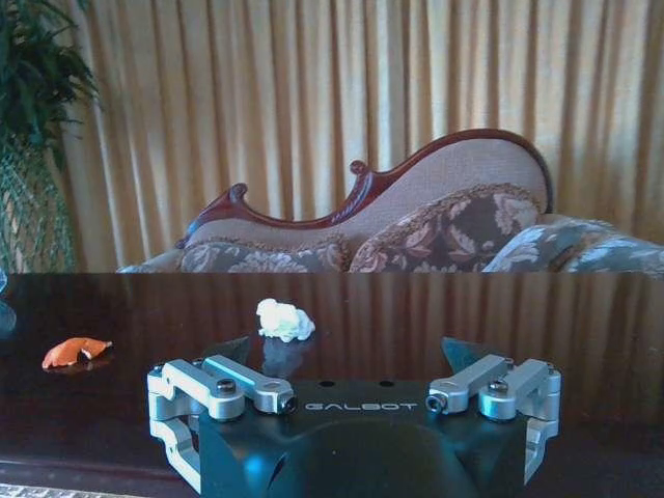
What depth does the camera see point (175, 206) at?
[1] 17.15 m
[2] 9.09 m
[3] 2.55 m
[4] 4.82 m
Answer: 3
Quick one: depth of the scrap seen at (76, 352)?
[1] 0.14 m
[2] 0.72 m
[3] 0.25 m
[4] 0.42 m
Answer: 4
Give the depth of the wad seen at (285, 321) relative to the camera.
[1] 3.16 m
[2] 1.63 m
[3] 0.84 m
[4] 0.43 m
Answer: 4
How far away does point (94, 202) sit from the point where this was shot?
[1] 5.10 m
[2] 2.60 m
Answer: 2
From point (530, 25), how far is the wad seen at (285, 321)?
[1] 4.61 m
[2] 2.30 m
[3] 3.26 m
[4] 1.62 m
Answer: 2
